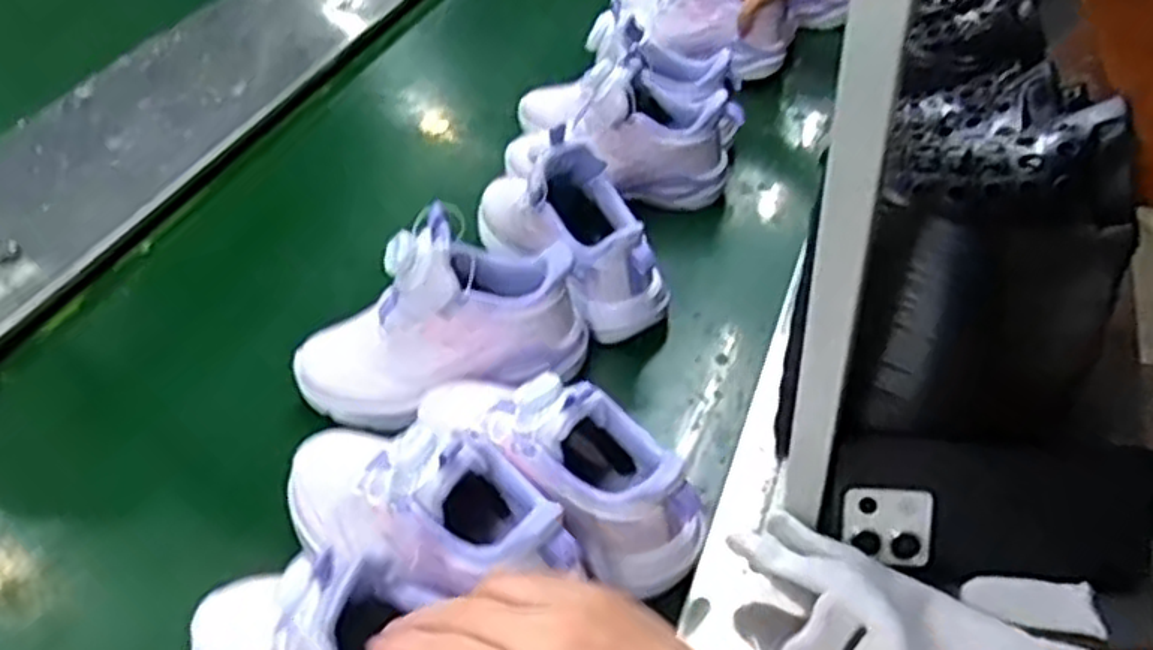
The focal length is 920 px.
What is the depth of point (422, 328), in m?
0.588
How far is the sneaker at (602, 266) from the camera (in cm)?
70.8
